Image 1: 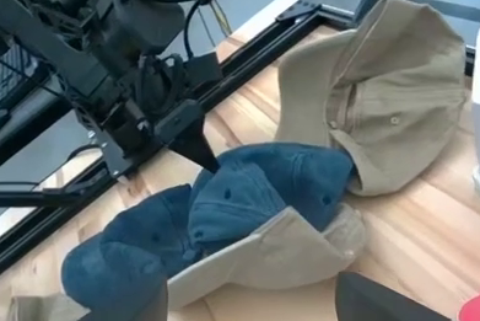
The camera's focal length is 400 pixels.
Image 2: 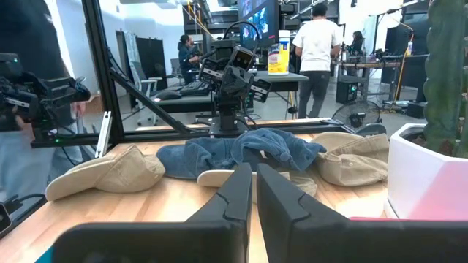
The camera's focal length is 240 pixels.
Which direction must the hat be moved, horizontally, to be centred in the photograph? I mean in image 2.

right

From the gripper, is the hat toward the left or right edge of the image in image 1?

right

